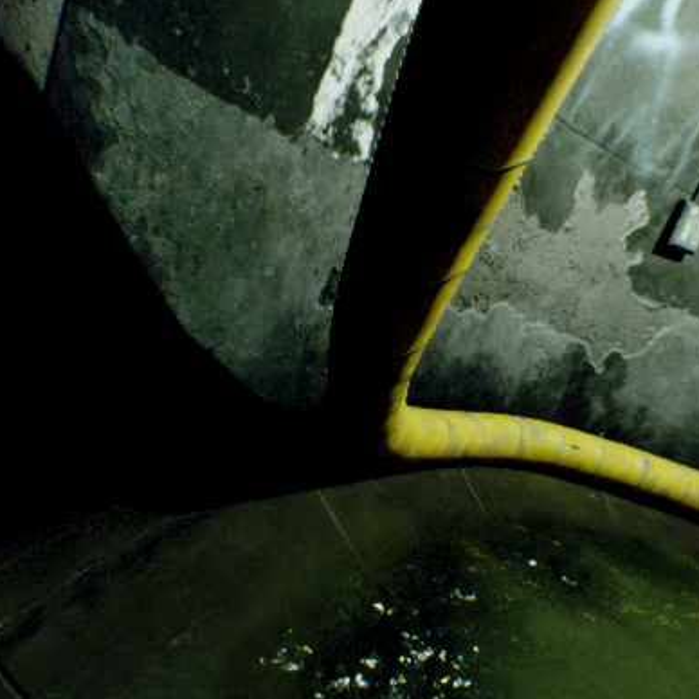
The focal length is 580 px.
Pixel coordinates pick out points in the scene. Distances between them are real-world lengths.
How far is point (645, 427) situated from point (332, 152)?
437 centimetres

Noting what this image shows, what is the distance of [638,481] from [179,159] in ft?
16.0

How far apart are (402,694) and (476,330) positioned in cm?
293

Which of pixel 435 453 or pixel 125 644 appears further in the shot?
pixel 435 453

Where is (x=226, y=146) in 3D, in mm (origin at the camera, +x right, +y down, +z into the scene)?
(-446, -755, 2260)

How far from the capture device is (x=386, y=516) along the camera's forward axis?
3828 mm

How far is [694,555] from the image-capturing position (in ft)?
16.1

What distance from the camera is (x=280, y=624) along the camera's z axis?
2.66m

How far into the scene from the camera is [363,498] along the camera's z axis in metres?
3.84

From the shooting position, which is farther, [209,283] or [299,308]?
[299,308]

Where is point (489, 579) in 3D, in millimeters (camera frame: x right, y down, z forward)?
(931, 1519, 3673)

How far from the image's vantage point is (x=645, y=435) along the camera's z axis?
550cm

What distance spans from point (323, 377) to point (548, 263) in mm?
2349

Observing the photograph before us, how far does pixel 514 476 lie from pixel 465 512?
0.88 meters

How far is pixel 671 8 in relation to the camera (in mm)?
3774

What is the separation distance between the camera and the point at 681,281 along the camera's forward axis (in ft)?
16.8

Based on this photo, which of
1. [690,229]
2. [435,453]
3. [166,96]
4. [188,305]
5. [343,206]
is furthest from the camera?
[690,229]

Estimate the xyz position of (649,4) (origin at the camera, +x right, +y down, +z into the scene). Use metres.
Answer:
(2.02, -2.32, 3.72)

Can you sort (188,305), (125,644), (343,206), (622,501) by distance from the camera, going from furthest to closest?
(622,501) → (343,206) → (188,305) → (125,644)

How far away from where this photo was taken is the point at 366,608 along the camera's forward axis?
301 centimetres

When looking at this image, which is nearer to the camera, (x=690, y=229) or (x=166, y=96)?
(x=166, y=96)

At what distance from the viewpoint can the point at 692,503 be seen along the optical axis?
5.11 metres

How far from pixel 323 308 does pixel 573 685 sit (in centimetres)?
260
